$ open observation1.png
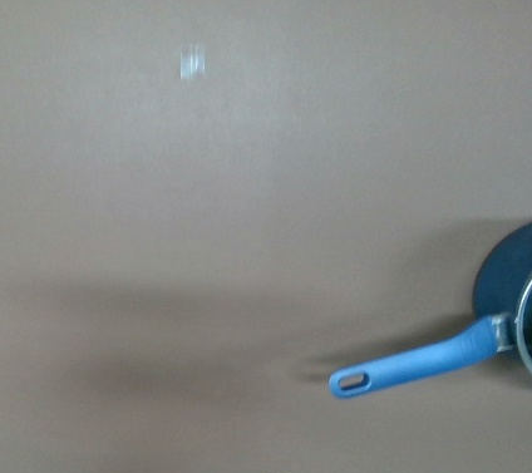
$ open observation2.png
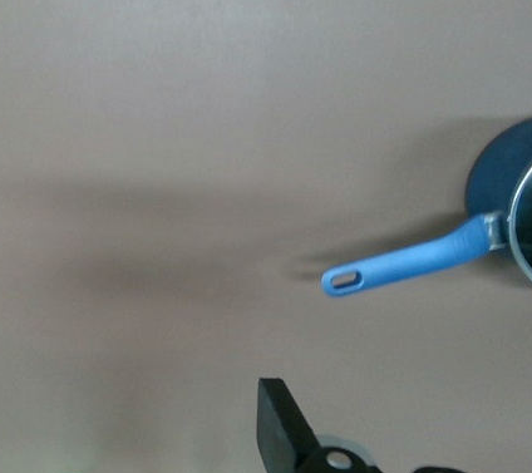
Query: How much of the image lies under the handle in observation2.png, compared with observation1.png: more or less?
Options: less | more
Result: more
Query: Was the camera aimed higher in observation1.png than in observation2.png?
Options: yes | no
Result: yes
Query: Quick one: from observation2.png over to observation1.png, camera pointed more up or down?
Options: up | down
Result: up
